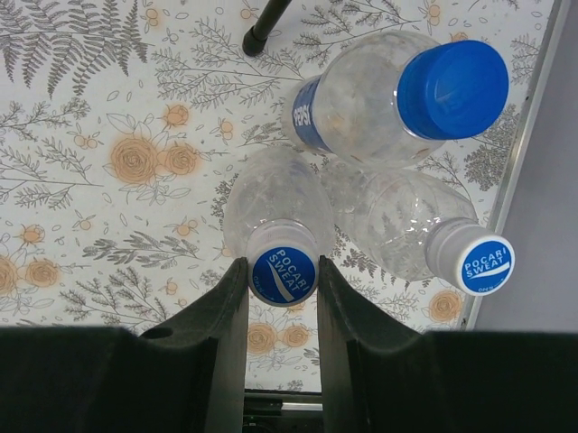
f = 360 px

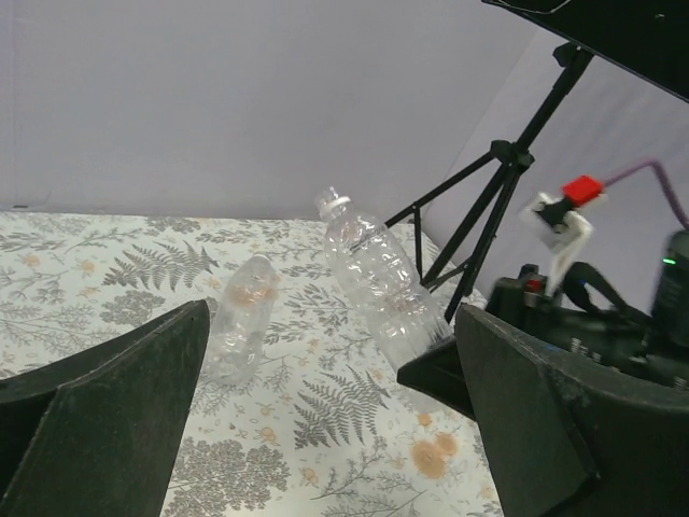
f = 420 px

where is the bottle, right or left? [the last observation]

left

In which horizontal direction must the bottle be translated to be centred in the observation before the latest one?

left

